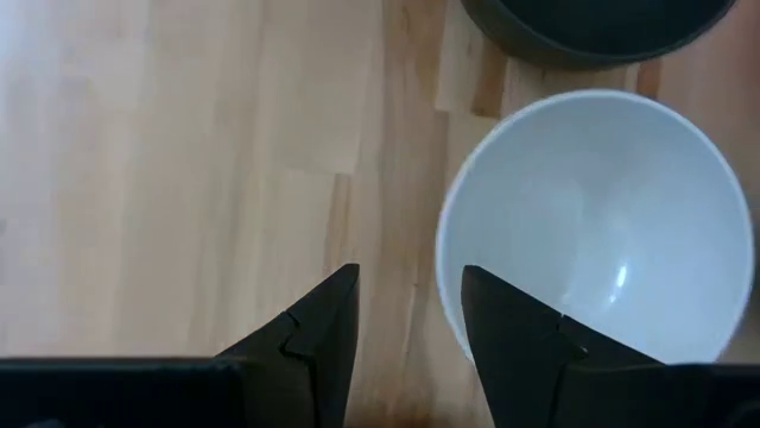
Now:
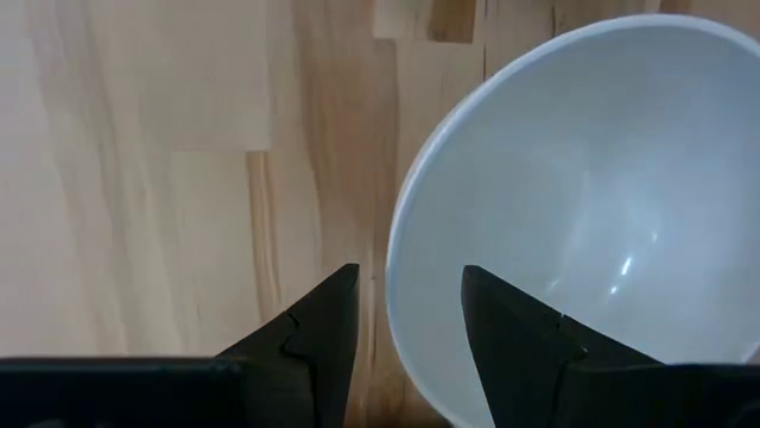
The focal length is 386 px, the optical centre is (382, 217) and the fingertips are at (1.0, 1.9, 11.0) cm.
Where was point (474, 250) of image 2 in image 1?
[499, 261]
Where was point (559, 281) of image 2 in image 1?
[569, 293]
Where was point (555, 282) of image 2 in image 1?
[566, 294]
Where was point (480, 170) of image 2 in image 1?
[505, 199]
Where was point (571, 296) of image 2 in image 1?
[576, 305]
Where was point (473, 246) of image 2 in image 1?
[498, 258]
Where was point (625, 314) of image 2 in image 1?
[622, 319]
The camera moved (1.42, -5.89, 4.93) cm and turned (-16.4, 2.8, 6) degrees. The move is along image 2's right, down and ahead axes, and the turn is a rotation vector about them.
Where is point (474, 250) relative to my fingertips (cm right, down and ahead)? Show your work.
Match in image 1: (499, 261)
Lens distortion: small
Corrected for the turn = (499, 261) rotated by (16.4, -2.8, -6) degrees = (478, 138)
Parallax in y = 138 - 250 = -112 px
Pixels from centre = 138 - 217 = -79 px
Depth = (focal length * move down - pixels from centre * move ahead) / parallax = (386 * (-5.89) - (-79) * 4.93) / (-112) = (-2273.54 - (-389.47)) / (-112) = -1884.07 / (-112) = 16.8 cm
Right of the camera = (x - centre x) * depth / focal length = (474 - 382) * 16.8 / 386 = 4.0 cm
Down from the camera = (y - centre y) * depth / focal length = (250 - 217) * 16.8 / 386 = 1.4 cm
Offset = (right, down, depth) - fingertips = (4.0, 1.4, 16.8) - (1.0, 1.9, 11.0) = (3.0, -0.5, 5.8) cm
If I closed now, would that point be between the fingertips? no
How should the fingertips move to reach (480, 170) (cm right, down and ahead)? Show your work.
Match in image 1: (505, 199)
Lens distortion: small
Corrected for the turn = (505, 199) rotated by (16.4, -2.8, -6) degrees = (483, 72)
Parallax in y = 72 - 170 = -98 px
Pixels from centre = 72 - 217 = -145 px
Depth = (focal length * move down - pixels from centre * move ahead) / parallax = (386 * (-5.89) - (-145) * 4.93) / (-98) = (-2273.54 - (-714.85)) / (-98) = -1558.69 / (-98) = 15.9 cm
Right of the camera = (x - centre x) * depth / focal length = (480 - 382) * 15.9 / 386 = 4.0 cm
Down from the camera = (y - centre y) * depth / focal length = (170 - 217) * 15.9 / 386 = -1.9 cm
Offset = (right, down, depth) - fingertips = (4.0, -1.9, 15.9) - (1.0, 1.9, 11.0) = (3.0, -3.8, 4.9) cm
If I closed now, would that point be between the fingertips? no
